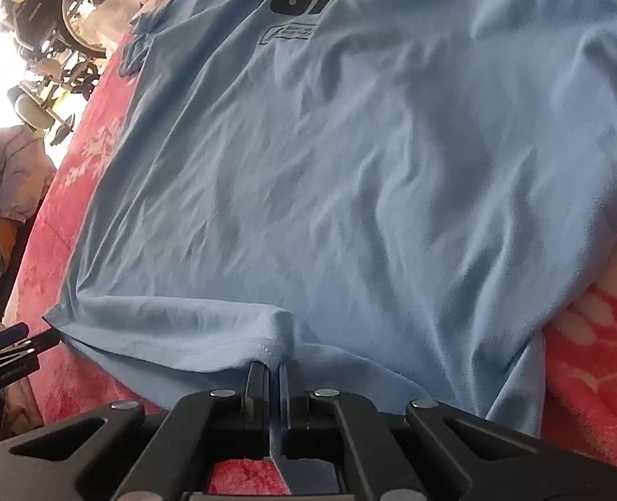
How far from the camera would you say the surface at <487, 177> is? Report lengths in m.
Close to 0.188 m.

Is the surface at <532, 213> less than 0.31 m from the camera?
yes

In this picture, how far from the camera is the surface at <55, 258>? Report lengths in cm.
47.3 cm, roughly.

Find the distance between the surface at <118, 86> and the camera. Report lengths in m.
Around 0.507 m.

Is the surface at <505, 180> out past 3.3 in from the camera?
yes

